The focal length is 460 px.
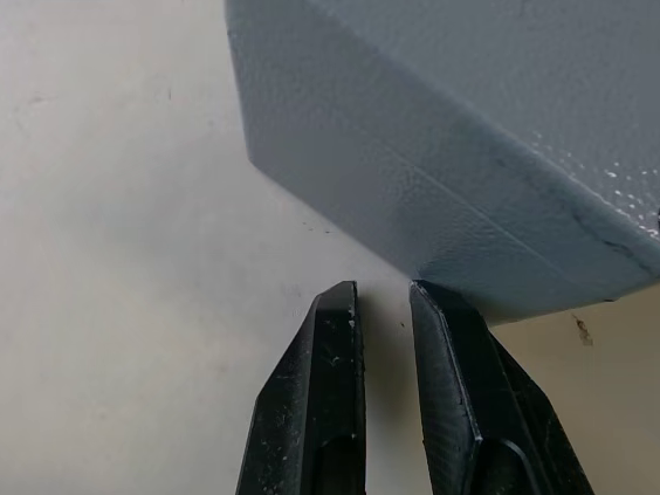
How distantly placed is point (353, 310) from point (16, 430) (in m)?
0.071

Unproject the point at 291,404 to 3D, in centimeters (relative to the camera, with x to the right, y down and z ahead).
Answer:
(-0.5, 2.2, 6.5)

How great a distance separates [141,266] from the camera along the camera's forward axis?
101mm

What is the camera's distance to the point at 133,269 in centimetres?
10.1

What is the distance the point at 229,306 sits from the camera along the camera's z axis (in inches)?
3.96

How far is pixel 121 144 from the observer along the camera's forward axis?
0.108m

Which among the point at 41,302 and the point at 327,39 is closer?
the point at 327,39

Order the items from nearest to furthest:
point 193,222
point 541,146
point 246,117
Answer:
point 541,146, point 246,117, point 193,222

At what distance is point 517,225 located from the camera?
0.197 ft

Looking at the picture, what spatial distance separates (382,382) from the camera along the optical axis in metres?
0.099

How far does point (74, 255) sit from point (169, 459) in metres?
0.048

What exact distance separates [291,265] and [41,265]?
5.4cm

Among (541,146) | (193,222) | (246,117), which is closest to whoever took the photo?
(541,146)

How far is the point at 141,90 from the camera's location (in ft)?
0.370

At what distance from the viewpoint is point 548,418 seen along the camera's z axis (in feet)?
0.204

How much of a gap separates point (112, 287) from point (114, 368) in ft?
0.056

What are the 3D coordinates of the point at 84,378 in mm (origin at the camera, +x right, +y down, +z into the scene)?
(-50, 27, 94)

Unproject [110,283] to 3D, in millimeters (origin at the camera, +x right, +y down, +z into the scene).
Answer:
(-47, 8, 99)

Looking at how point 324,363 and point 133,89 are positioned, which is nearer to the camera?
point 324,363

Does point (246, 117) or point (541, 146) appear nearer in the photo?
point (541, 146)

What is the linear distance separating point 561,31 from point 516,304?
0.043m

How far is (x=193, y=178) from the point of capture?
0.107m

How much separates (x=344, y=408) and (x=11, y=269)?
0.081 metres
